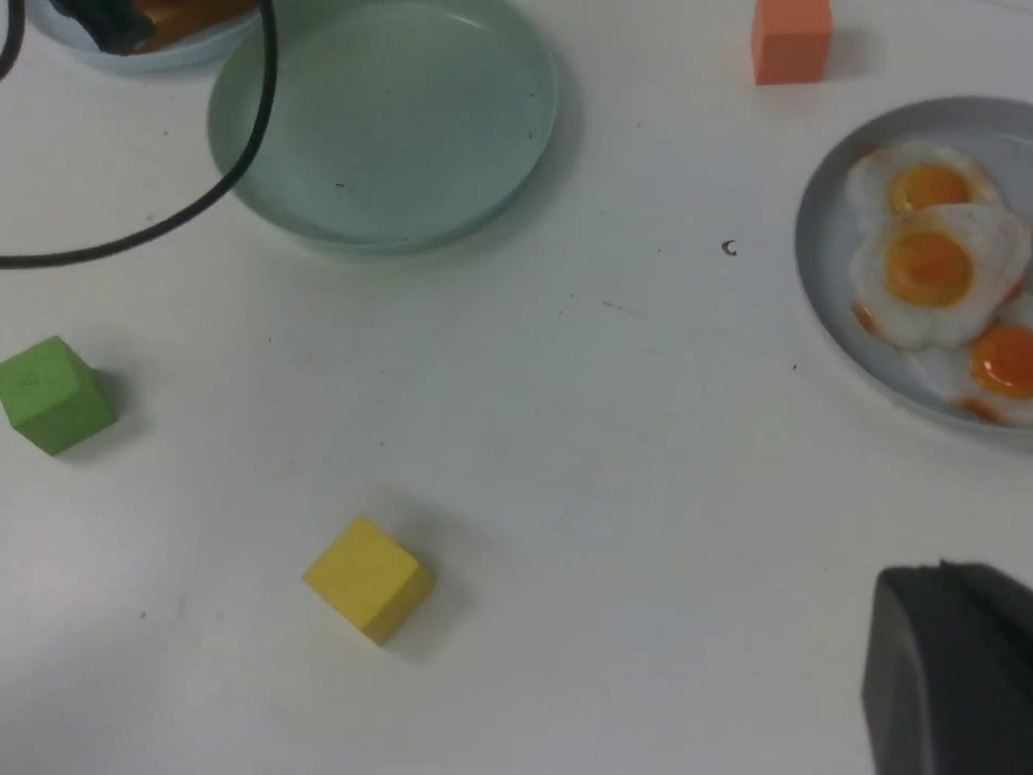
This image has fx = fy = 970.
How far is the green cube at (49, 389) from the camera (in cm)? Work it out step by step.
Physical size ≈ 4.9 cm
Edges: (28, 347), (77, 443)
Size in pixels = √((77 - 28)² + (443 - 347)²) = 108 px
Distance from the camera = focal length × physical size / size in pixels = 970 × 4.9 / 108 = 44.0 cm
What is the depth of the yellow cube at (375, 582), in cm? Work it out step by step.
Physical size ≈ 4.5 cm
Edges: (332, 544), (411, 614)
Size in pixels = √((411 - 332)² + (614 - 544)²) = 106 px
Distance from the camera = focal length × physical size / size in pixels = 970 × 4.5 / 106 = 41.2 cm
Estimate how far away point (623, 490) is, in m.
0.442
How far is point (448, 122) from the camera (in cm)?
53.3
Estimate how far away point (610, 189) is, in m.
0.513
